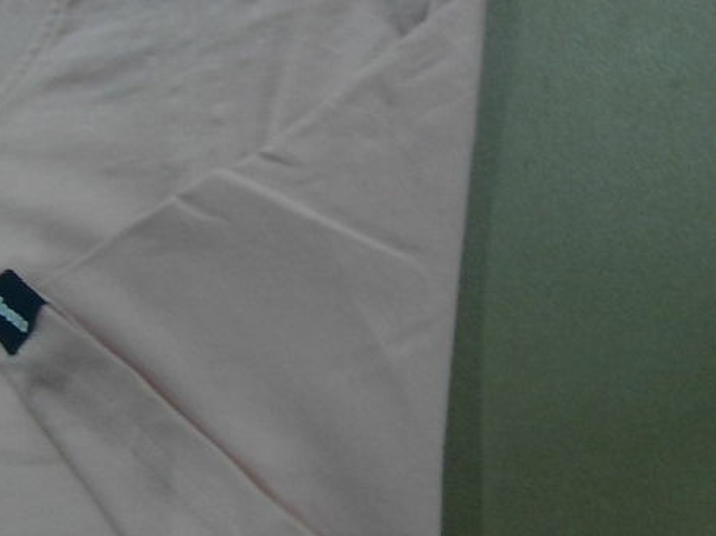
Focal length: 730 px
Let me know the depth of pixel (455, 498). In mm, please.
Approximately 195 millimetres.
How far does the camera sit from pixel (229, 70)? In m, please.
Approximately 0.222 metres.
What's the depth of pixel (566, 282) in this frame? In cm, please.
Approximately 20.1 centimetres.
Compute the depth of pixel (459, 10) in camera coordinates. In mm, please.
Approximately 216 millimetres.
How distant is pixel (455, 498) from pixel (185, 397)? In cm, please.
Approximately 7.9 centimetres.
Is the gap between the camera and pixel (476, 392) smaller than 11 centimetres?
No.
